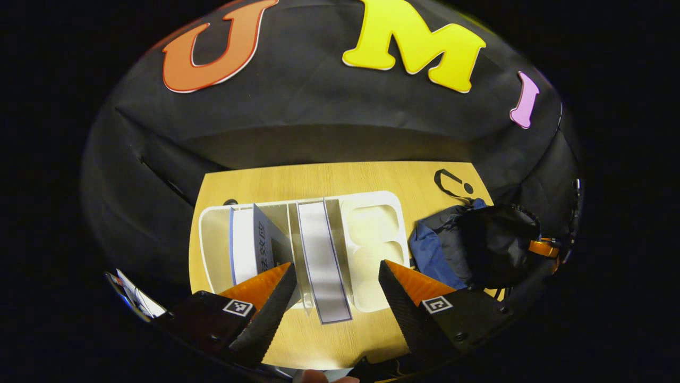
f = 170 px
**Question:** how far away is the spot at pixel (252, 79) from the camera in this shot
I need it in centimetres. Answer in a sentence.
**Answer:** I'd estimate 21.2 cm.

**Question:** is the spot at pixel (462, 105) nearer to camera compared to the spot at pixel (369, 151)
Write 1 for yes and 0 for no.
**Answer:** 1

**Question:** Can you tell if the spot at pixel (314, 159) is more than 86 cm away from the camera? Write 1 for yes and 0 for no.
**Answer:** 0

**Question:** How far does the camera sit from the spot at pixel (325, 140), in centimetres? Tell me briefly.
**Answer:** Estimated at 41.1 cm.

